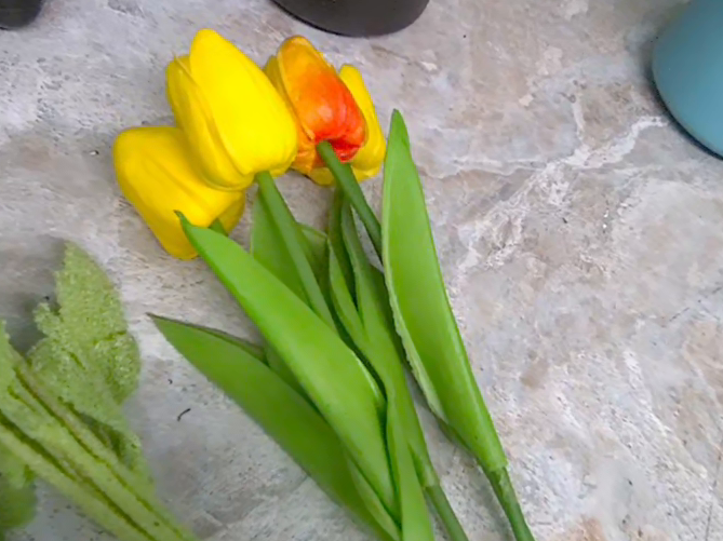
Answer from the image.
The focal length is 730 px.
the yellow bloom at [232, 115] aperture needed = 31 mm
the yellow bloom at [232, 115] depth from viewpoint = 223 mm
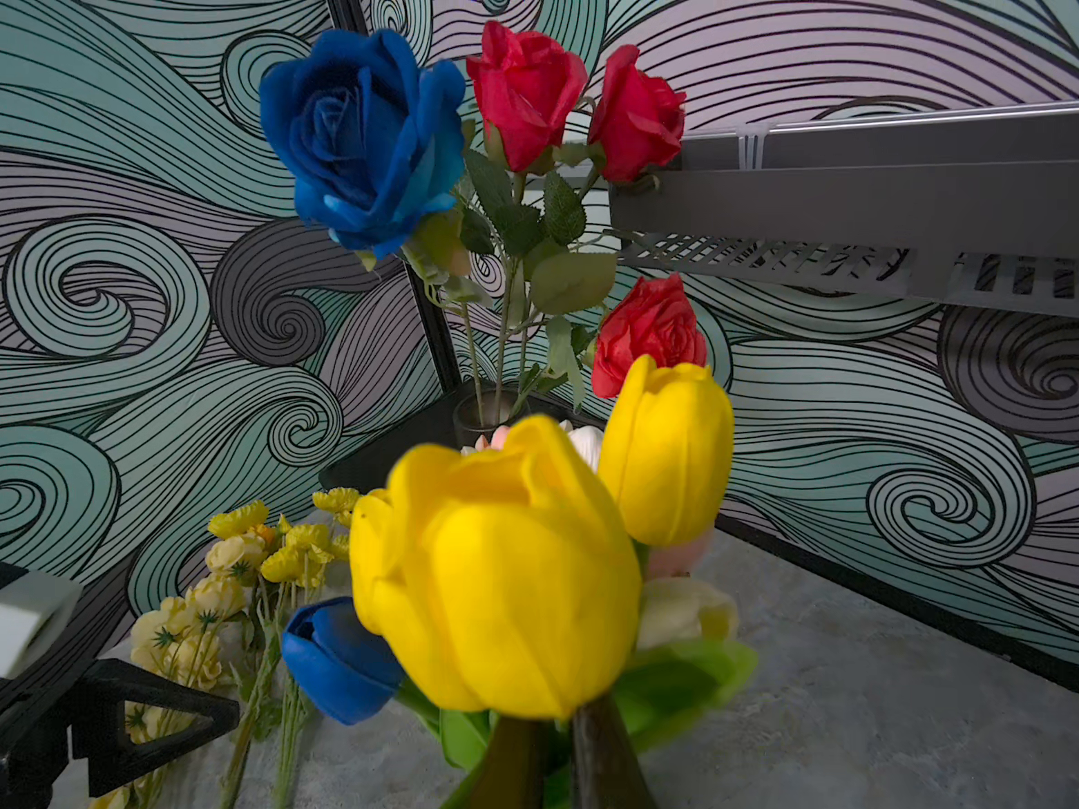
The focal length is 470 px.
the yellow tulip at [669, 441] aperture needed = 30 mm
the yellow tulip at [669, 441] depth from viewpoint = 107 mm
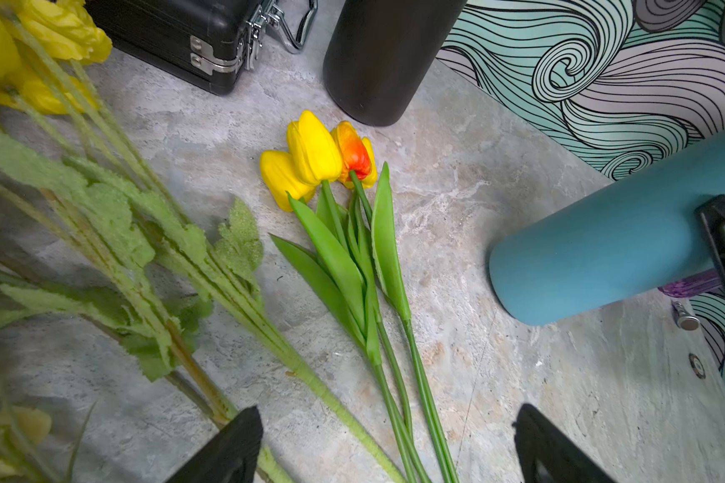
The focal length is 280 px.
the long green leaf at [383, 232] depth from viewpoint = 228 mm
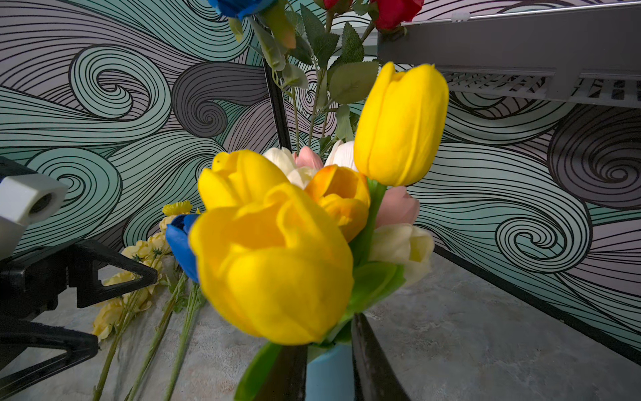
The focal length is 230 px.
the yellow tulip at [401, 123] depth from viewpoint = 84 mm
